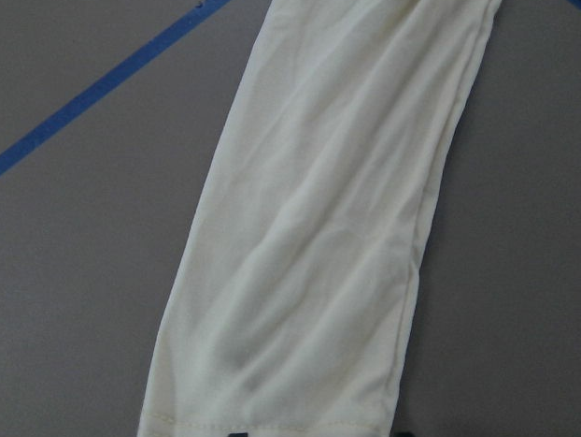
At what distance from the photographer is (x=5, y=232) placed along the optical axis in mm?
204

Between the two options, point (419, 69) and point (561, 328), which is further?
point (419, 69)

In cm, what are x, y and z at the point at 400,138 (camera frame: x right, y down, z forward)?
(4.9, -3.5, 19.4)

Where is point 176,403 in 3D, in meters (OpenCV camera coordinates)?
(-0.045, 0.073, 0.171)

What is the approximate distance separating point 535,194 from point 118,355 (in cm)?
19.0

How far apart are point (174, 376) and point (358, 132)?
130mm

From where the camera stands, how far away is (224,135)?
20.4 centimetres

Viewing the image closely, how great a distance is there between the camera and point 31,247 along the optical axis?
200 millimetres

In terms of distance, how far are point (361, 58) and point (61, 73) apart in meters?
0.153

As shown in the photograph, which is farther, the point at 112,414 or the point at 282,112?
the point at 282,112

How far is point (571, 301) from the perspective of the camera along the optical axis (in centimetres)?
17.2

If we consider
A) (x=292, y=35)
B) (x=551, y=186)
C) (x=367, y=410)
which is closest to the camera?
(x=367, y=410)

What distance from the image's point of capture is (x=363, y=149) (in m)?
0.194

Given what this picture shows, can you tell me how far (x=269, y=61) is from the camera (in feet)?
0.694

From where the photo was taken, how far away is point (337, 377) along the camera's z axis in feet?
0.550

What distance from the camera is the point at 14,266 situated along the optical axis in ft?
0.652

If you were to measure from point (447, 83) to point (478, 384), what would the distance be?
0.129 m

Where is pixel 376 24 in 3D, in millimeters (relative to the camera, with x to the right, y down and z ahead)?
(42, -94, 211)

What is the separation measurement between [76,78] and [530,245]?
0.229 meters

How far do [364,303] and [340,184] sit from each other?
52 mm

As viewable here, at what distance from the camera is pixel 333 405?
16.6 centimetres

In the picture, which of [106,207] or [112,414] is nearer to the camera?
[112,414]

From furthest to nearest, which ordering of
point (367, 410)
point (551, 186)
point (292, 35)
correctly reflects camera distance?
point (292, 35) → point (551, 186) → point (367, 410)
